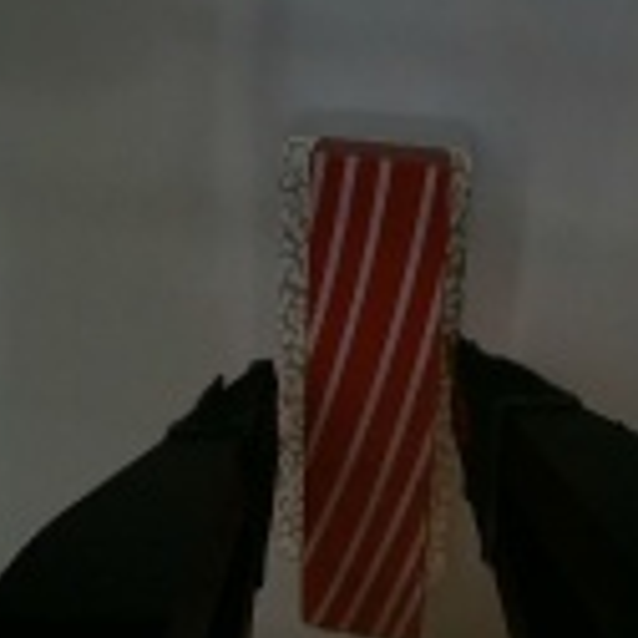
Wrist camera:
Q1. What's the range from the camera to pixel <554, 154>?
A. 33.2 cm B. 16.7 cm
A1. B.

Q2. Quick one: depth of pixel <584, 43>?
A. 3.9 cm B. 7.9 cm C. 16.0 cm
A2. C.

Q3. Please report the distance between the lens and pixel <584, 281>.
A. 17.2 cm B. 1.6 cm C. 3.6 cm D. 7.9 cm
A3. A.

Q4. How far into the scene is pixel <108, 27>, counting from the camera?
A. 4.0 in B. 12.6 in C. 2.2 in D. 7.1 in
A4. D.

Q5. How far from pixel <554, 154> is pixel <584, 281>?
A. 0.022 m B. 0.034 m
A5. A.

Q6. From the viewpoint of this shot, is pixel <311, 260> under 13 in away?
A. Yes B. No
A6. A.

